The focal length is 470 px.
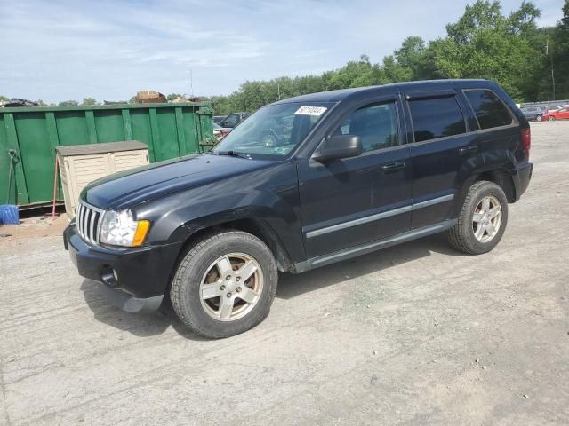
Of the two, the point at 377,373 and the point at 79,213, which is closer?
the point at 377,373

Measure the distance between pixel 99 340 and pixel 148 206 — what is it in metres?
1.21

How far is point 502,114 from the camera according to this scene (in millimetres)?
5102

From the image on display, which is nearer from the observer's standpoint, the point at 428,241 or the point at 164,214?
the point at 164,214

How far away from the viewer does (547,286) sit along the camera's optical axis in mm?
4176

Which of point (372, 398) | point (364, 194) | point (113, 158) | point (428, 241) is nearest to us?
point (372, 398)

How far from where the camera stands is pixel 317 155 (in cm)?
380

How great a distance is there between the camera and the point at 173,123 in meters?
9.23

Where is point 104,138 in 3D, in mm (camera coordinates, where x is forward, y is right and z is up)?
(8594, -3289, 1356)

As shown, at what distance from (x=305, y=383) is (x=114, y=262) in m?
1.51

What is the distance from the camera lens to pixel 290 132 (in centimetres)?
413

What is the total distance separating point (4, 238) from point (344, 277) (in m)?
5.19

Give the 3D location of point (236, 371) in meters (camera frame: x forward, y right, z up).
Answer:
(3.12, -0.32, -1.05)

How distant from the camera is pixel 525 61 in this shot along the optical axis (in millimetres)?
70938

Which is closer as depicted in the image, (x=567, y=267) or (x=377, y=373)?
(x=377, y=373)

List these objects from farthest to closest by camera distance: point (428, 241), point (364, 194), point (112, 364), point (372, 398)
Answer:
point (428, 241) → point (364, 194) → point (112, 364) → point (372, 398)

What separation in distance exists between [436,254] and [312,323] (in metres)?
2.10

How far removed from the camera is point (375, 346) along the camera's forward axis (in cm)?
333

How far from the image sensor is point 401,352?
10.6 feet

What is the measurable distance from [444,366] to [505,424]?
57cm

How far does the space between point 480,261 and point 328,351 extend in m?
2.40

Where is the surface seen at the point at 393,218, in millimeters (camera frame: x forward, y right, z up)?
(4262, 987, -52)

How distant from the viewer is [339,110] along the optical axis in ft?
13.2
